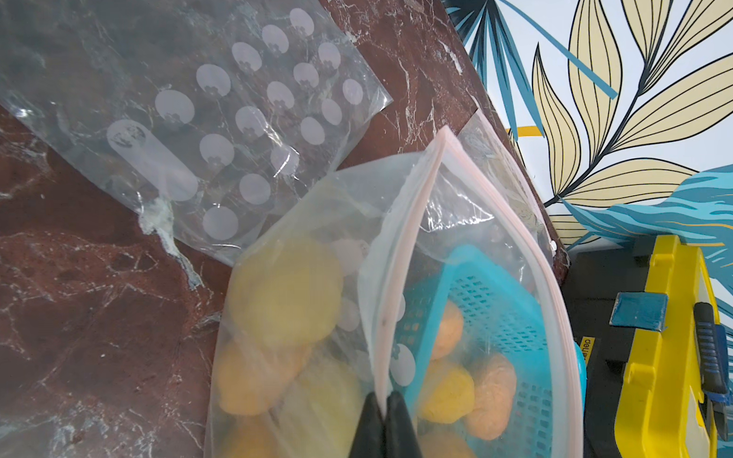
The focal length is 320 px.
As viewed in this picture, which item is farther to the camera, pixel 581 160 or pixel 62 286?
pixel 581 160

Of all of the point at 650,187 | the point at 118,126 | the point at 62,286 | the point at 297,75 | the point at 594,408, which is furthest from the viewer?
the point at 650,187

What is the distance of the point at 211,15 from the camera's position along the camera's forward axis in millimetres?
269

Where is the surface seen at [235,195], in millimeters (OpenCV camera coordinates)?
(-106, -26, 264)

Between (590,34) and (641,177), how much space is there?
22.9cm

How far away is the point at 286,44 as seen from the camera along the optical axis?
0.993 feet

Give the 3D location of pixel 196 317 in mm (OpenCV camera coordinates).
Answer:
(-124, 61, 240)

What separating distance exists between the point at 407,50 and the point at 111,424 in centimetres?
43.6

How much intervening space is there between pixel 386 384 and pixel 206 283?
20.2 centimetres

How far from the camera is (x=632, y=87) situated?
0.412 metres

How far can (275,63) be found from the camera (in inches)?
11.60

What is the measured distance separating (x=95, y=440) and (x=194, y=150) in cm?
18.7

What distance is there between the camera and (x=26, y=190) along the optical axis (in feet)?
0.652

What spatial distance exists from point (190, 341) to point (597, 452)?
0.439 m

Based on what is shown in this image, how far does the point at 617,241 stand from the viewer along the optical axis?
1.855 ft

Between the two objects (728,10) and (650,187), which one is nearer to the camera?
(728,10)

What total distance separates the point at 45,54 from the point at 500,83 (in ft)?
1.750

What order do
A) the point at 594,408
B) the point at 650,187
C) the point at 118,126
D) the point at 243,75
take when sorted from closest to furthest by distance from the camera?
the point at 118,126 < the point at 243,75 < the point at 594,408 < the point at 650,187

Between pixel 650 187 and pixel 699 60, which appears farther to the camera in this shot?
pixel 650 187

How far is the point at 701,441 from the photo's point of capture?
0.350 metres

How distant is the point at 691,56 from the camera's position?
14.20 inches

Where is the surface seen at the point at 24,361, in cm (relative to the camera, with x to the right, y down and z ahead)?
(-19.4, 7.1, 19.1)

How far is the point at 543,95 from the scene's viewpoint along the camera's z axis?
48.2 centimetres
